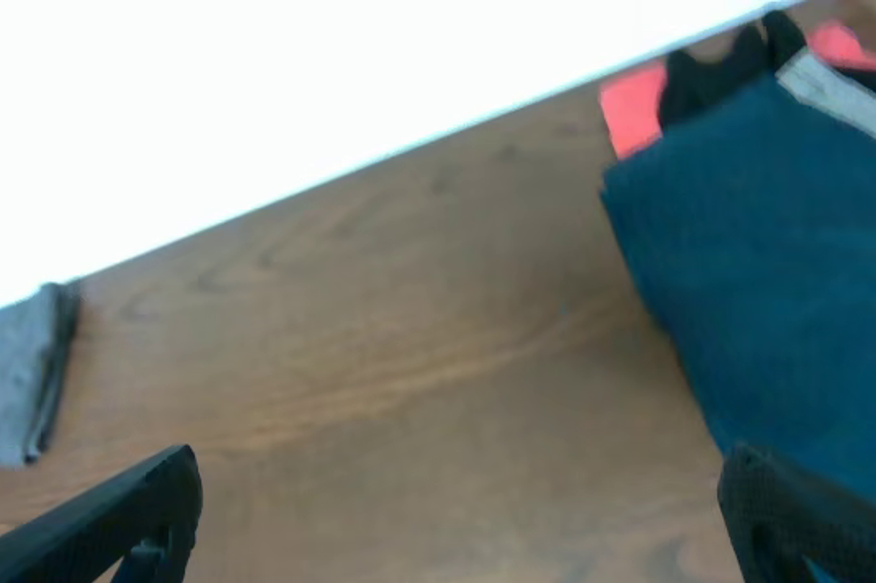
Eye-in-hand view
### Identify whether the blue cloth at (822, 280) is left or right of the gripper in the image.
Right

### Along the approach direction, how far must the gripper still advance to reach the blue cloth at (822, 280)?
Roughly 0.319 m

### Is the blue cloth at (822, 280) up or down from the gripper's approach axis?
Down

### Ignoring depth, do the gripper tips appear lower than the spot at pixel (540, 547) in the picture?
No

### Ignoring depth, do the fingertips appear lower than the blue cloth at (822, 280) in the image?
Yes

